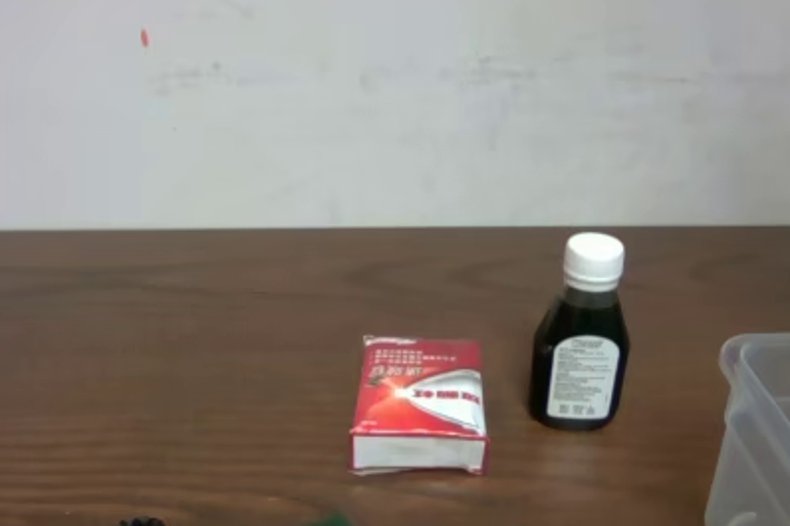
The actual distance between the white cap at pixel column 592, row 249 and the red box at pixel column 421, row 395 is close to 11.7 cm.
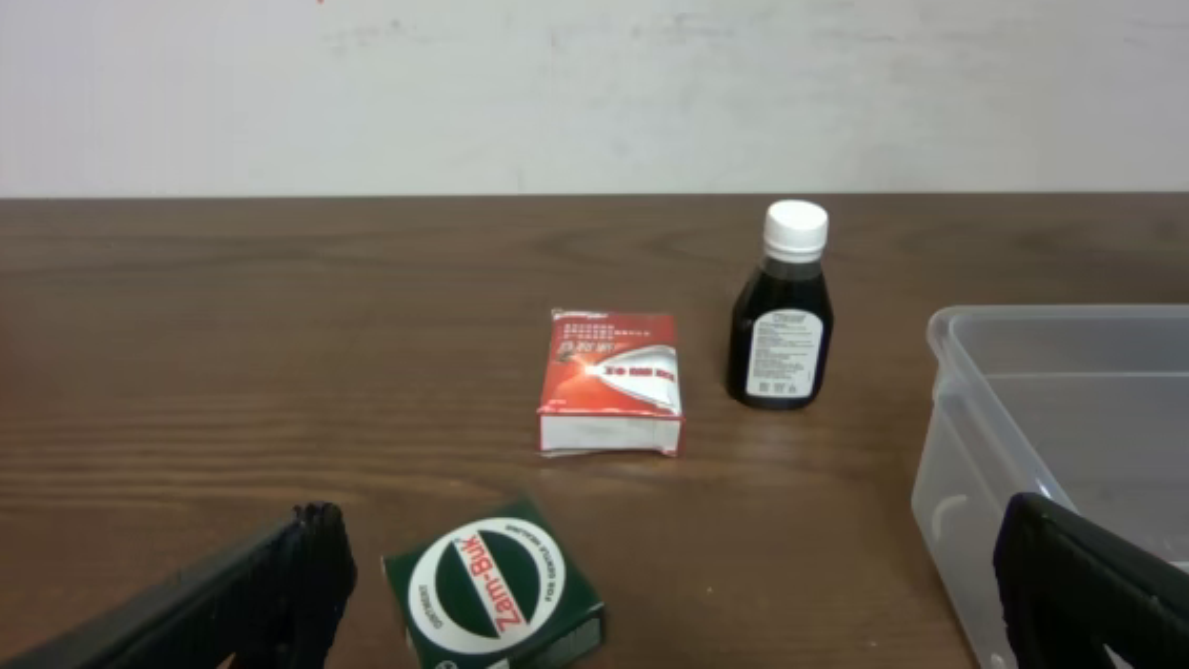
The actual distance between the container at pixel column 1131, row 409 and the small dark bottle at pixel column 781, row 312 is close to 15.8 cm.
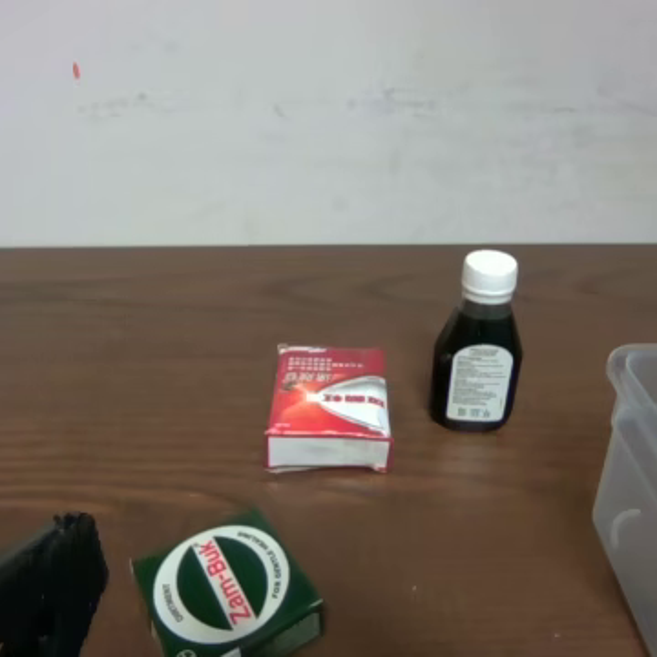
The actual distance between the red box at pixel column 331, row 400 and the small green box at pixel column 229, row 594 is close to 12.7 cm.
